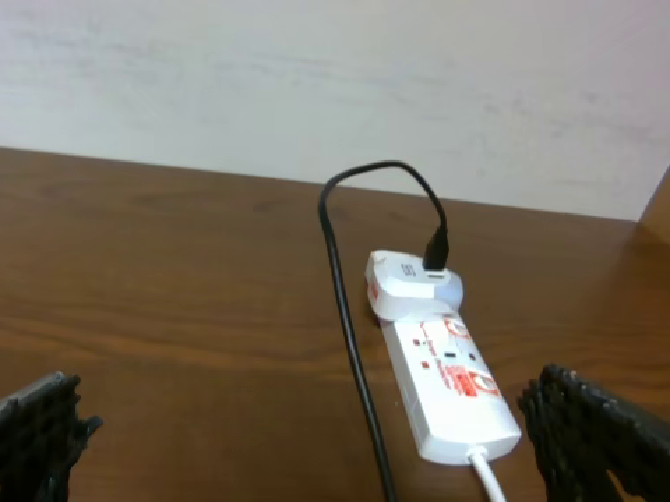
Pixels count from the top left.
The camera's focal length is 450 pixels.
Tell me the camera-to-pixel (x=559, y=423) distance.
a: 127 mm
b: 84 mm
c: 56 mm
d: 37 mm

b

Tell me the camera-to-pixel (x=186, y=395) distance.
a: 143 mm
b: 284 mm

b

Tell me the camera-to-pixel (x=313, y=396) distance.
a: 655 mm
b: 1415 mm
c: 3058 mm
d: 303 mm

d

